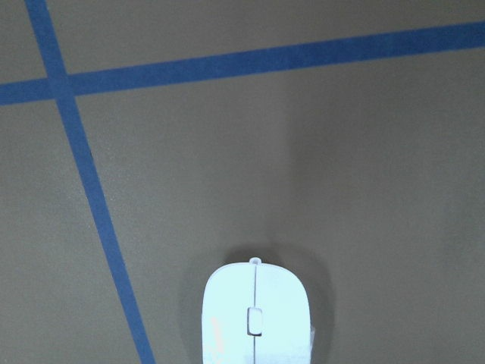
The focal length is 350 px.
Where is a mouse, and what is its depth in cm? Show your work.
Position in the image: (256, 322)
Edges: (201, 310), (309, 310)
Apparent span = 309 − 201 = 108 px
Actual span ≈ 5.2 cm
Depth = focal length × actual span / apparent span = 350 × 5.2 / 108 = 16.9 cm
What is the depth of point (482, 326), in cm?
18.6
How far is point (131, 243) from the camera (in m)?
0.190
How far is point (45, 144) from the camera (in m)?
0.170
